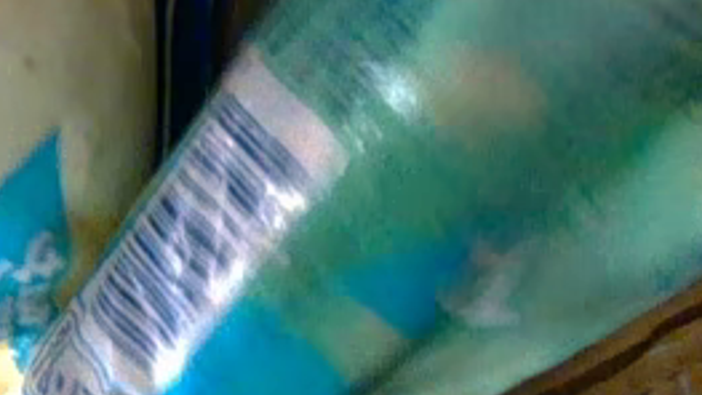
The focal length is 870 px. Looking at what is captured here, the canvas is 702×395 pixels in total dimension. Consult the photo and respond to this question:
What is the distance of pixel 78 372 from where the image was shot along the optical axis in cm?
8.2

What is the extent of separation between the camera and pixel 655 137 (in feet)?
0.250

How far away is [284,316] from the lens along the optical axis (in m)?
0.075

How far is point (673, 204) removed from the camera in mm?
77

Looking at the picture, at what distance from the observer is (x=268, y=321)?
2.95 inches

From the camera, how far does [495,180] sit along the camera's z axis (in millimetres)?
74

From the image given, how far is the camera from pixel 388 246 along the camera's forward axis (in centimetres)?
7.4
